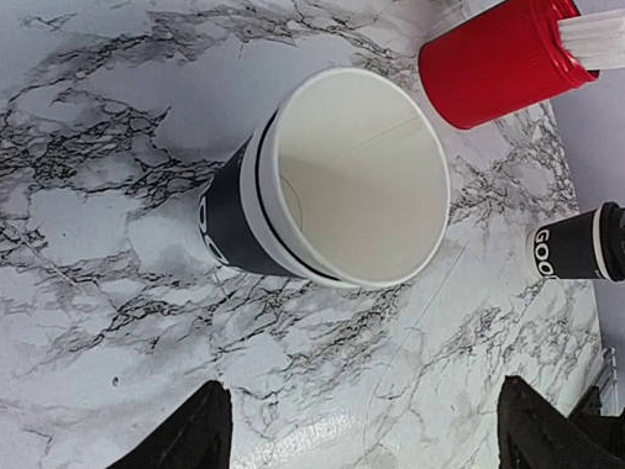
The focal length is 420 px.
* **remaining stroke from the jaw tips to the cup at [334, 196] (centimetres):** 14.9
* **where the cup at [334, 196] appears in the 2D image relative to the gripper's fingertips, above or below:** above
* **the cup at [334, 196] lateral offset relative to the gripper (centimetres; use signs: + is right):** -1.6
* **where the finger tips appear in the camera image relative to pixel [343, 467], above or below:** above
